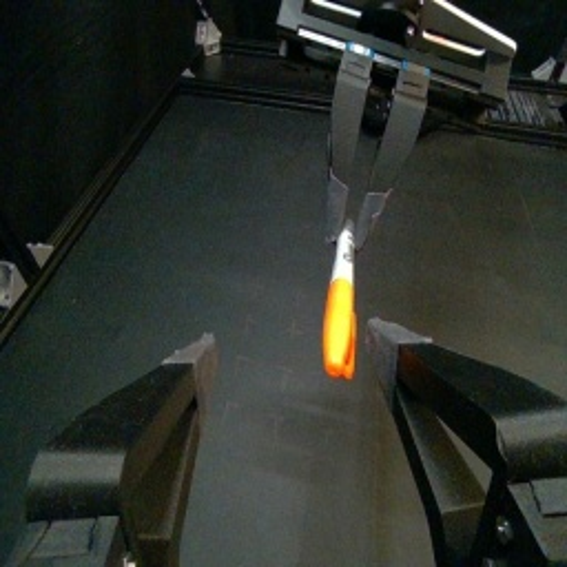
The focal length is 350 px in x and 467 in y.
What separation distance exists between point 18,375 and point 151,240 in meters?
0.186

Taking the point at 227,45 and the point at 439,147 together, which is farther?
the point at 227,45

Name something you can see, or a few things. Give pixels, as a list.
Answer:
- orange cap [342, 322]

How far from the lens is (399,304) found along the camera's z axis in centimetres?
40.7

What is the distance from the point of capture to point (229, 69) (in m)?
0.737

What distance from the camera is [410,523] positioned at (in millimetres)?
288

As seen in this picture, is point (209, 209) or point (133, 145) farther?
point (133, 145)

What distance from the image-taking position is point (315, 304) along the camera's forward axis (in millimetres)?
407

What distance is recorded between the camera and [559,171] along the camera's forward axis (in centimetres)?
54.5

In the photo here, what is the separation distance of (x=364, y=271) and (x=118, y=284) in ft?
0.995

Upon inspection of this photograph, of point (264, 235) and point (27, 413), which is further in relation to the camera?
point (264, 235)

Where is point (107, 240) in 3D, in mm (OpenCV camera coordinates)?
(-235, -47, 462)

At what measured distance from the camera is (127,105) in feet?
1.840

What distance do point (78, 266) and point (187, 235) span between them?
5.44 inches

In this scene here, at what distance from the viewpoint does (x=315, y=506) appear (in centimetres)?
29.5

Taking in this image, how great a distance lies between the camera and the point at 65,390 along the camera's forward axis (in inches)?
13.77

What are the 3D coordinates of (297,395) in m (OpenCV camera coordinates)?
(0.015, 0.081, 0.348)

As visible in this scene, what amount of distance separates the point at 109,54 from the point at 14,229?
0.247 m
